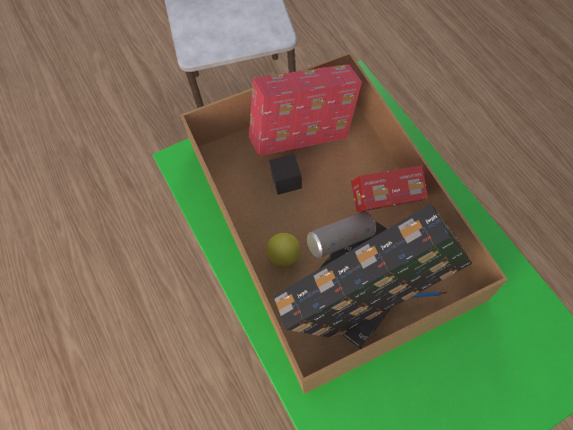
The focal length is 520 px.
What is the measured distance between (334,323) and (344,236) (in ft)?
0.605

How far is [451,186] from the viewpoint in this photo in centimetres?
112.6

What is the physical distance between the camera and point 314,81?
1048mm

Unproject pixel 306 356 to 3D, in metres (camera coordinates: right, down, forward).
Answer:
(0.038, 0.265, 0.976)

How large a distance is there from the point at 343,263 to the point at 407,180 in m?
0.271

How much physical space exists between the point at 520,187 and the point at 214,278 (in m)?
1.287

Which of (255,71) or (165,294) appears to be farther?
(255,71)

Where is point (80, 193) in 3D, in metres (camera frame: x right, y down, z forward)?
(-0.843, -0.086, 2.206)

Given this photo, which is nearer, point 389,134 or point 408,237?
point 408,237

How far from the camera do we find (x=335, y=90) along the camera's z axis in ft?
3.471

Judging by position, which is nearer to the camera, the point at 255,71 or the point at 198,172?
the point at 198,172

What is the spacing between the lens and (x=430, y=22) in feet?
8.361

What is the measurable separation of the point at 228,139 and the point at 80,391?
1.148m

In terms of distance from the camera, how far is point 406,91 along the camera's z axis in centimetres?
235.8

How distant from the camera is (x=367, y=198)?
963 millimetres

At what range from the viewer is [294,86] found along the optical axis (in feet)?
3.382

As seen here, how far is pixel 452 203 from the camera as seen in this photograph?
97.3cm
